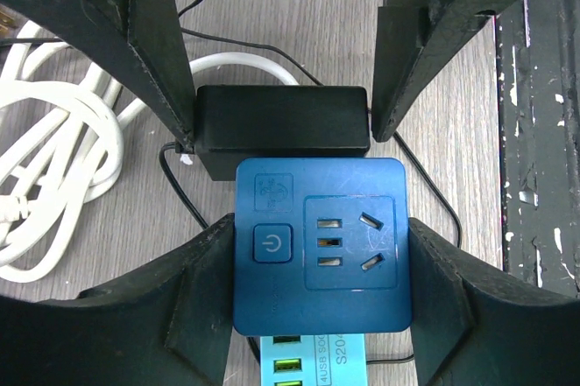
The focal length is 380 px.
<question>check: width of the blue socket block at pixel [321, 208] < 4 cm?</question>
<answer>No.</answer>
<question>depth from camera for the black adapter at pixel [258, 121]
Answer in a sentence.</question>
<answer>The black adapter at pixel [258, 121] appears at a camera distance of 14.8 cm.</answer>
